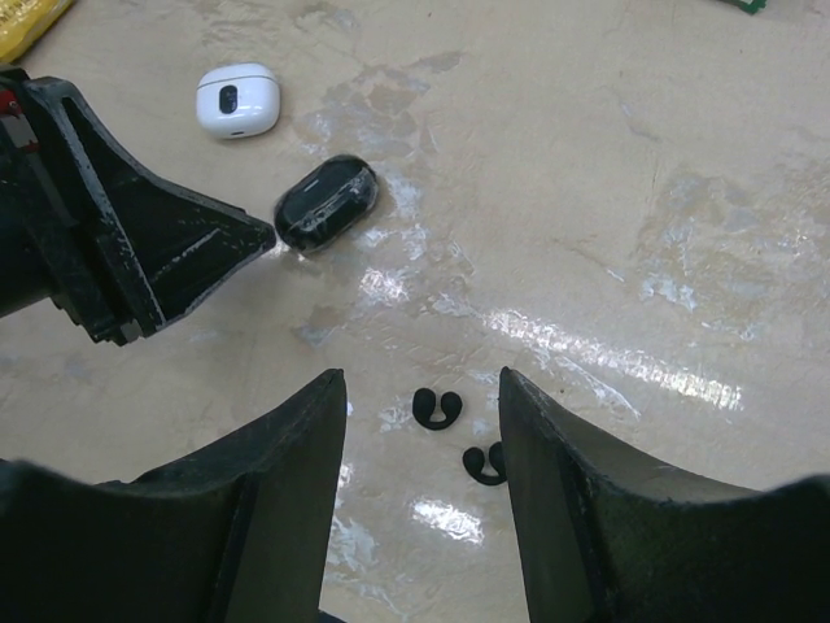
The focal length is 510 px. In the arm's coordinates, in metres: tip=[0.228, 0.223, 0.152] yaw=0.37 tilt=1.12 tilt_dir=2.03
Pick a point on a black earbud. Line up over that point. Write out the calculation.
Black earbud: pixel (424, 401)
Going straight down, the gripper lands at: (470, 408)
Error right in the image ≈ -0.025 m
Error up in the image ≈ 0.003 m
Image right, in the arm's axes = (cos(yaw), sin(yaw)) = (cos(0.37), sin(0.37)) = (0.932, 0.362)
Image up, in the arm's axes = (-sin(yaw), cos(yaw)) = (-0.362, 0.932)
Move = error right × image right + error up × image up = -0.025 × (0.932, 0.362) + 0.003 × (-0.362, 0.932) = (-0.024, -0.006) m
Target = tip + move = (0.228, 0.223) + (-0.024, -0.006) = (0.204, 0.217) m
Length of the move = √((-0.024)² + (-0.006)²) = 0.025 m
Lined up to begin with (within 0.02 m)? 0.025 ≥ 0.02, so no
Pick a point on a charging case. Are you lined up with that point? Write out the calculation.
Charging case: pixel (237, 96)
Going straight down, the gripper lands at: (470, 408)
Error right in the image ≈ -0.136 m
Error up in the image ≈ 0.189 m
Image right, in the arm's axes = (cos(yaw), sin(yaw)) = (cos(0.37), sin(0.37)) = (0.932, 0.362)
Image up, in the arm's axes = (-sin(yaw), cos(yaw)) = (-0.362, 0.932)
Move = error right × image right + error up × image up = -0.136 × (0.932, 0.362) + 0.189 × (-0.362, 0.932) = (-0.195, 0.127) m
Target = tip + move = (0.228, 0.223) + (-0.195, 0.127) = (0.033, 0.350) m
Length of the move = √((-0.195)² + 0.127²) = 0.233 m
Lined up (within 0.02 m)? 0.233 ≥ 0.02, so no
